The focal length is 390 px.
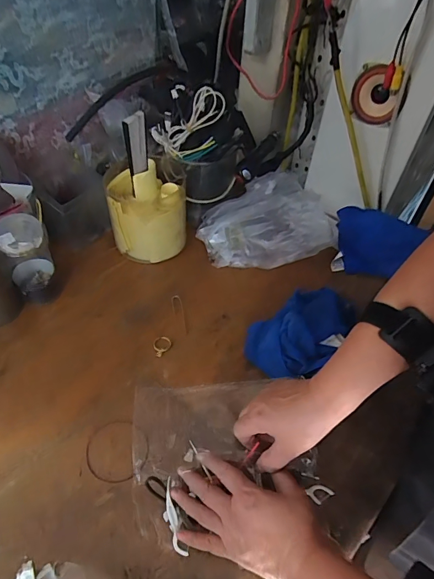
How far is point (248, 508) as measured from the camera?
33.7cm

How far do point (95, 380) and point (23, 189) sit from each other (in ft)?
0.948

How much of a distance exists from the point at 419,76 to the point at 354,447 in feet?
1.586

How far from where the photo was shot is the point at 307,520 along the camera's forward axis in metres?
0.321

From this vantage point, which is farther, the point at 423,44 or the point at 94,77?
the point at 94,77

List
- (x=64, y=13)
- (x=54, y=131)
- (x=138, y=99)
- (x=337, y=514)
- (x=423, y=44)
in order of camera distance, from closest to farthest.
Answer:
1. (x=337, y=514)
2. (x=423, y=44)
3. (x=64, y=13)
4. (x=54, y=131)
5. (x=138, y=99)

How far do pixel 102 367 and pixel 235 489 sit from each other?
248 mm

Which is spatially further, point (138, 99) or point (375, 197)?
point (138, 99)

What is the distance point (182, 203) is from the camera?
60.1cm

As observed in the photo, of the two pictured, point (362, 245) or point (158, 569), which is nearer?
point (158, 569)

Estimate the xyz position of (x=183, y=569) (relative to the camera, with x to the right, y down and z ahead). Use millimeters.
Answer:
(-35, 280, 351)

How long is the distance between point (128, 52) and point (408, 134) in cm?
48.1

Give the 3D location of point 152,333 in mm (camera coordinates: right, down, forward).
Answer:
(-98, 70, 553)

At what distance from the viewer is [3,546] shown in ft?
1.159

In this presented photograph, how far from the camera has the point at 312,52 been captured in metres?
0.666

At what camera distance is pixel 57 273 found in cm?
59.1

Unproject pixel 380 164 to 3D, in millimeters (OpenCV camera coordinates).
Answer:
(244, -182, 645)

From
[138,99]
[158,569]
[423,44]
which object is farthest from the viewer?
[138,99]

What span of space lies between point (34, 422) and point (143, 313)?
0.708 ft

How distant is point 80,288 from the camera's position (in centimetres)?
59.0

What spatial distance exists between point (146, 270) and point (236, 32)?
0.382 metres

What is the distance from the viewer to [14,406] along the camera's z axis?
0.457 meters

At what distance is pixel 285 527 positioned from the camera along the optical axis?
12.41 inches
